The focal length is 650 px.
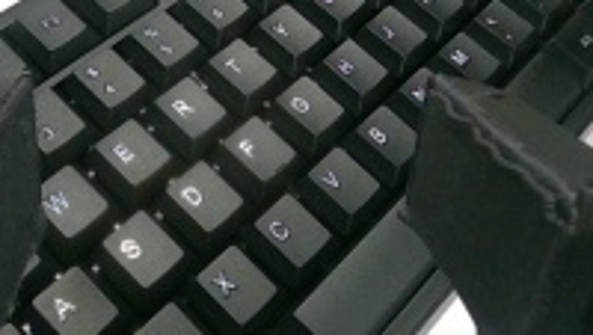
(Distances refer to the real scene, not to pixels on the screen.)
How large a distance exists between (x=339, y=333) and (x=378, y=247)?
23 mm

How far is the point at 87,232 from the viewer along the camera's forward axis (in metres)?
0.134

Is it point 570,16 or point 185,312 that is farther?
point 570,16

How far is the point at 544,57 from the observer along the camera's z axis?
0.194m

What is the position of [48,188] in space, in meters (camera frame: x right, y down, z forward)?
(-0.054, 0.005, 0.135)

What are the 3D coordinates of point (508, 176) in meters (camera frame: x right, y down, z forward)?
(0.027, 0.001, 0.090)

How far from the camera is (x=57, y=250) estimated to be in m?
0.131

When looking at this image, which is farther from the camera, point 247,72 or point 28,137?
point 247,72

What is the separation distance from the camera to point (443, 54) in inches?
7.24

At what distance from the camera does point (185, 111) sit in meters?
0.153

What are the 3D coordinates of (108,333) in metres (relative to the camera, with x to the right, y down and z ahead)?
(-0.038, 0.034, 0.126)

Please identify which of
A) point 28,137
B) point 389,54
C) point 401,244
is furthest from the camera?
point 389,54

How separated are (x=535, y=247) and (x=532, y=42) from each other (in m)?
0.129

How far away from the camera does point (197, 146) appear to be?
5.93 inches

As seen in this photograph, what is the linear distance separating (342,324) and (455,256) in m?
0.046

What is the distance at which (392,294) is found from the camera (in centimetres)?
14.9

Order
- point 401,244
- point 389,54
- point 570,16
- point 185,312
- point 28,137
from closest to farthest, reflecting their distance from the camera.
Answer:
point 28,137 → point 185,312 → point 401,244 → point 389,54 → point 570,16

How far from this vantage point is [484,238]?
0.313ft

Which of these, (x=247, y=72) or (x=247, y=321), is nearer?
(x=247, y=321)

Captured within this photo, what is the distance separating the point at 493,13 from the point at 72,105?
122 mm

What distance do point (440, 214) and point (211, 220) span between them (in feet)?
0.178

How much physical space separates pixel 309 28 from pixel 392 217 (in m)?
0.056

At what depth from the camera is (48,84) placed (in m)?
0.149
